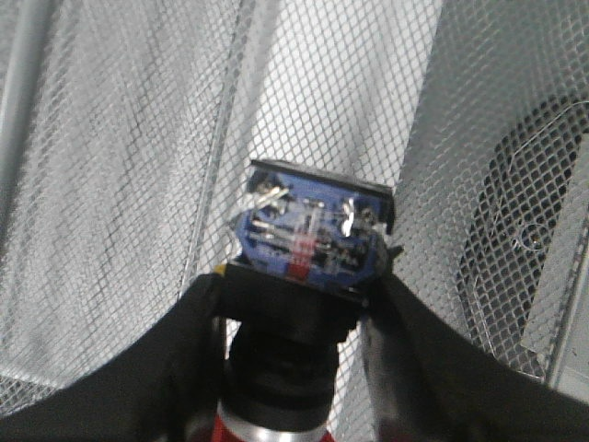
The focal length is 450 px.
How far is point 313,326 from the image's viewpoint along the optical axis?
104 millimetres

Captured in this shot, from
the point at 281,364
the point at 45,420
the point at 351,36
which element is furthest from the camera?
the point at 351,36

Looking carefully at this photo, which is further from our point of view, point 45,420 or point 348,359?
point 348,359

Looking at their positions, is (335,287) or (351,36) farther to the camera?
(351,36)

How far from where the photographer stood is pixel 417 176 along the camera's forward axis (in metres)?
0.243

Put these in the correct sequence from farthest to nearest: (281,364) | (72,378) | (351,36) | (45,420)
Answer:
(72,378), (351,36), (281,364), (45,420)

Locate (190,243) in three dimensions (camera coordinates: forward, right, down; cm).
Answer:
(26.8, -6.2, 2.6)

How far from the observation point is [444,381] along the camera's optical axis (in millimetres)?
68

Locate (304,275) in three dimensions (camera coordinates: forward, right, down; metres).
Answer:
(0.108, 0.002, 0.018)

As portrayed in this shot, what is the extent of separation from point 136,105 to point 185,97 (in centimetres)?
2.8

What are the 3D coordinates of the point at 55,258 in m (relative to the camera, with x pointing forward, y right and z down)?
(0.273, -0.144, 0.035)

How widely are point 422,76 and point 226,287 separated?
0.175 m

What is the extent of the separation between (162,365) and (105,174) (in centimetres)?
21.4

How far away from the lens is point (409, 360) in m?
0.080

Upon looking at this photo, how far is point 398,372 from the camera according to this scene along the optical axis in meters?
0.087

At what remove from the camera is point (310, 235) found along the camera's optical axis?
108 millimetres

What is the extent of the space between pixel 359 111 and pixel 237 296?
0.159 metres

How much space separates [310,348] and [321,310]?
0.036ft

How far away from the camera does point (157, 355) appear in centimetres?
7.7

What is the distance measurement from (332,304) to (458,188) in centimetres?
16.0

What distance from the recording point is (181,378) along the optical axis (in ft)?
0.256

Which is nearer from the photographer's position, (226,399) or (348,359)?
(226,399)

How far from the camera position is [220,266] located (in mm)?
143
